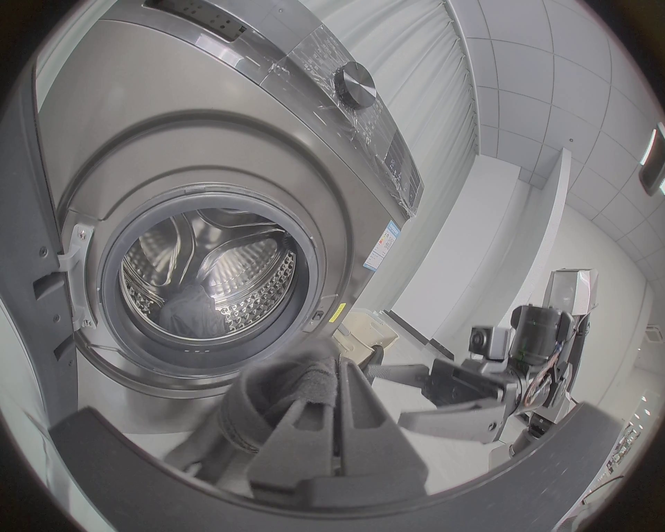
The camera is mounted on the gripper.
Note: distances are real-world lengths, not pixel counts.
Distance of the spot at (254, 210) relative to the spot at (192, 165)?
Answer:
0.077 m.
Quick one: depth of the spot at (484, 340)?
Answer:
0.129 m.
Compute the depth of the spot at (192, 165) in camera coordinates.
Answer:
0.125 m.
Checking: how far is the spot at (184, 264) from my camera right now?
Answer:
0.387 m.
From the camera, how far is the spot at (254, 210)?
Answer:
0.181 m.
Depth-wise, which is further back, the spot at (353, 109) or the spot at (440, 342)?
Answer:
The spot at (440, 342).
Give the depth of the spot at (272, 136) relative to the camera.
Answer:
0.153 m.
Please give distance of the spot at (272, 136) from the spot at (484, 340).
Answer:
0.285 m.
